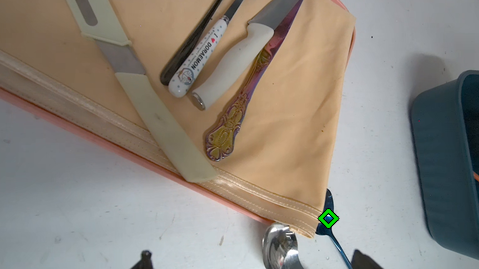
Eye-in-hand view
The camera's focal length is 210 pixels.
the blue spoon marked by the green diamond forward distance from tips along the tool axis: 101 millimetres
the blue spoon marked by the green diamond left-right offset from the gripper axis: 78 millimetres right
